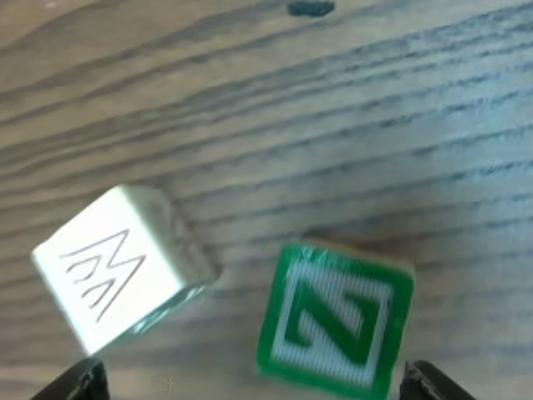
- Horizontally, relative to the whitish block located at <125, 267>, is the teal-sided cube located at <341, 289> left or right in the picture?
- Right
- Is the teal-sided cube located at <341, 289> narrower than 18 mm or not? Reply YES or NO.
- NO
